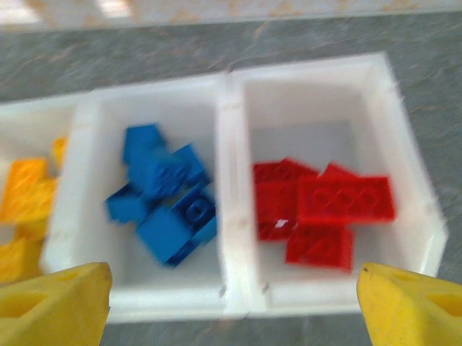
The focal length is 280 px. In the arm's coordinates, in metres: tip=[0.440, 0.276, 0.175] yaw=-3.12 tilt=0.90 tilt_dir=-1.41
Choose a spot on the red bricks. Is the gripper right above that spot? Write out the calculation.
Red bricks: at (324, 206)
Where the gripper would land: (261, 288)
Error right in the picture ≈ 0.046 m
Error up in the picture ≈ 0.052 m
Picture right, in the arm's axes = (cos(yaw), sin(yaw)) = (cos(-3.12), sin(-3.12)) = (-1.000, -0.022)
Picture up, in the arm's axes = (-sin(yaw), cos(yaw)) = (0.022, -1.000)
Move = error right · picture right + error up · picture up = 0.046 · (-1.000, -0.022) + 0.052 · (0.022, -1.000) = (-0.045, -0.053) m
Target = tip + move = (0.440, 0.276) + (-0.045, -0.053) = (0.395, 0.223) m
Distance to move = √((-0.045)² + (-0.053)²) = 0.070 m
Lined up (within 0.02 m)? 0.070 ≥ 0.02, so no
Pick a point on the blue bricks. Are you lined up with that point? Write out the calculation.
Blue bricks: at (169, 210)
Where the gripper would land: (261, 288)
Error right in the picture ≈ -0.076 m
Error up in the picture ≈ 0.062 m
Picture right, in the arm's axes = (cos(yaw), sin(yaw)) = (cos(-3.12), sin(-3.12)) = (-1.000, -0.022)
Picture up, in the arm's axes = (-sin(yaw), cos(yaw)) = (0.022, -1.000)
Move = error right · picture right + error up · picture up = -0.076 · (-1.000, -0.022) + 0.062 · (0.022, -1.000) = (0.077, -0.060) m
Target = tip + move = (0.440, 0.276) + (0.077, -0.060) = (0.517, 0.216) m
Distance to move = √(0.077² + (-0.060)²) = 0.098 m
Lined up (within 0.02 m)? 0.098 ≥ 0.02, so no
